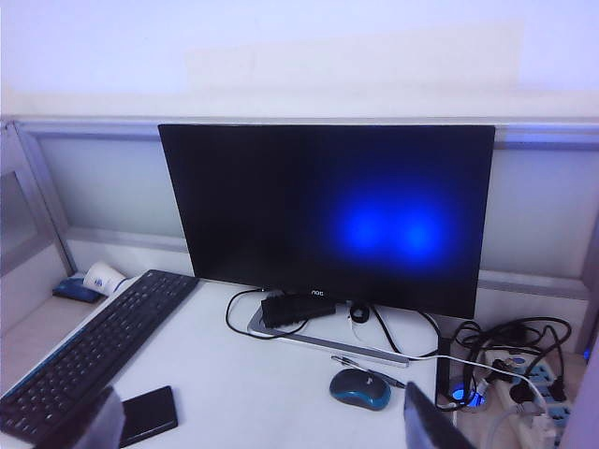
1. Estimate the depth separation of the surface at (84, 98) relative to the surface at (281, 253). Answer in millimeters. Return JSON.
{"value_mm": 145}
2. From the camera, how far is the black keyboard at (83, 352) in millimeters? Return JSON.
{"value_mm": 809}
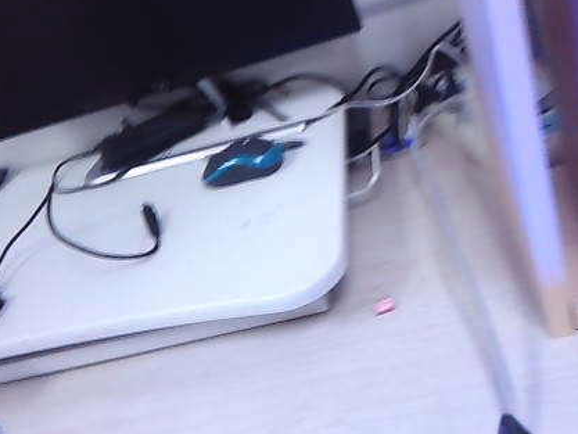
3. Estimate the depth separation of the surface at (122, 13) relative to the white riser board at (266, 251). Answer in millimeters. Return JSON.
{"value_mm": 214}
4. From the camera, how far is the surface at (298, 372) in millimeters? Return JSON.
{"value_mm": 512}
